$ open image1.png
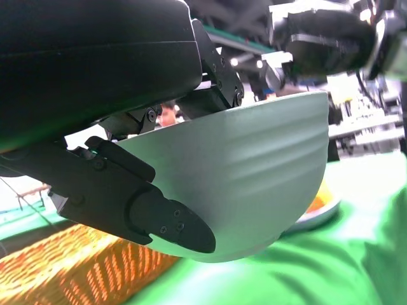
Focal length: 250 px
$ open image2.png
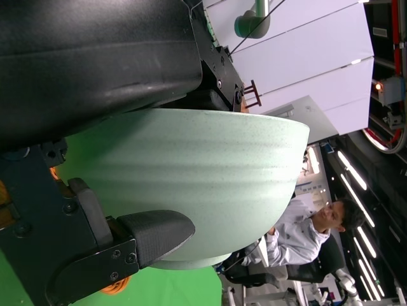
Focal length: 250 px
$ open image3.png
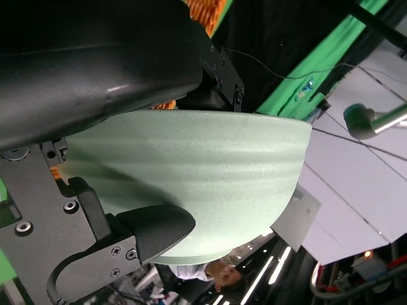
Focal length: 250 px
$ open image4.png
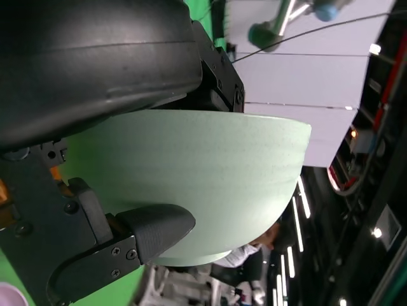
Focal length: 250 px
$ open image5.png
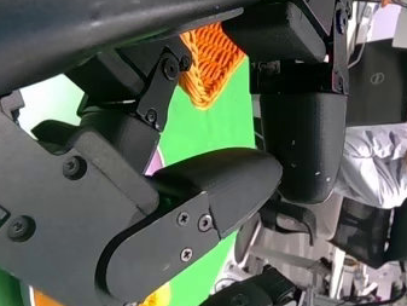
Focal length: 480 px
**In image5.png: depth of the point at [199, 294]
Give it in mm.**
768 millimeters

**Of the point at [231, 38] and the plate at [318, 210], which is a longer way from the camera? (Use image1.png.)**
The point at [231, 38]

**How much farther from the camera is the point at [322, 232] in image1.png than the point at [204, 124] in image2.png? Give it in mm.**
218 millimeters

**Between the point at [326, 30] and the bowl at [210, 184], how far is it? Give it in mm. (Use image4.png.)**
1981 millimeters

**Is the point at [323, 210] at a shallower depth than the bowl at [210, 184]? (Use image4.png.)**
Nope

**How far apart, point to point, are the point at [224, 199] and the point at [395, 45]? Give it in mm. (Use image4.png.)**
4829 millimeters

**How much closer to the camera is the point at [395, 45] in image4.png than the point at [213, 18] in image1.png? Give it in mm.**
680 millimeters

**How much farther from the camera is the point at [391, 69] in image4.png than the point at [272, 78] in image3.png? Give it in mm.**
2973 millimeters

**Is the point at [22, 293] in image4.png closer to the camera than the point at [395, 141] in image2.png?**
Yep

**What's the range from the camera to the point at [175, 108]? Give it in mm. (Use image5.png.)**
567 millimeters

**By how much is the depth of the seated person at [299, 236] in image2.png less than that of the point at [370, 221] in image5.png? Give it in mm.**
791 millimeters

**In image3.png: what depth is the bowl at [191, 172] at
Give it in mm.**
108 millimeters

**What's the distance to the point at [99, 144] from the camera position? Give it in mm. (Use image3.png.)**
101 millimeters

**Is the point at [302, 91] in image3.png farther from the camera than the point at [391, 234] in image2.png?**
Nope

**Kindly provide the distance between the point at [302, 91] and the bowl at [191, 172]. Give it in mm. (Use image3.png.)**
889 millimeters

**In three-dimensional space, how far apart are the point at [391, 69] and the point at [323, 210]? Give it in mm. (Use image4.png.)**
2640 millimeters

